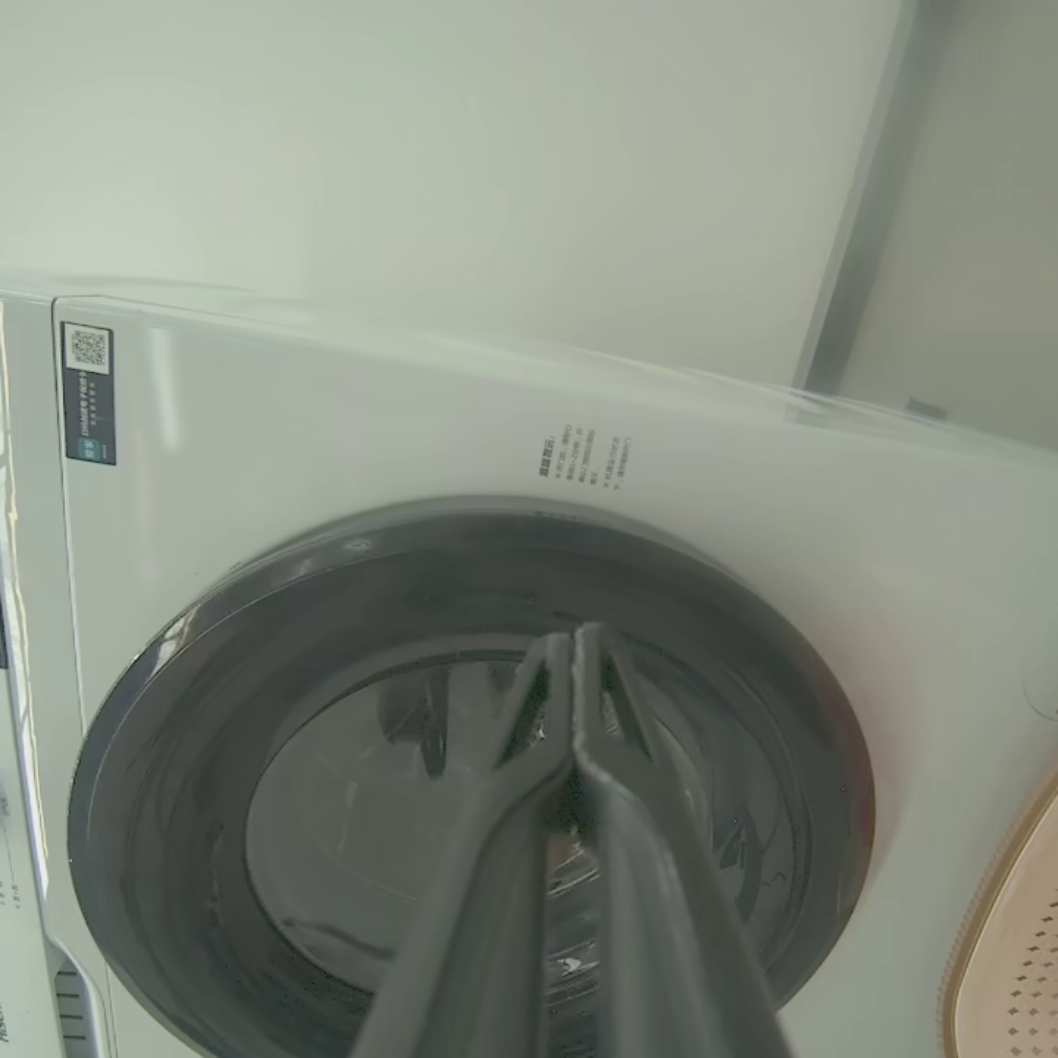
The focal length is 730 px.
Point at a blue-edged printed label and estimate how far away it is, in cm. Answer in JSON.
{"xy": [83, 340], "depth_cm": 33.9}
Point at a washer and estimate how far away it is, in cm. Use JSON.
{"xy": [234, 519], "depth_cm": 37.0}
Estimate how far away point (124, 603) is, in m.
0.386
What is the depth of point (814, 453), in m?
0.396
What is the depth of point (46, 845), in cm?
46.4
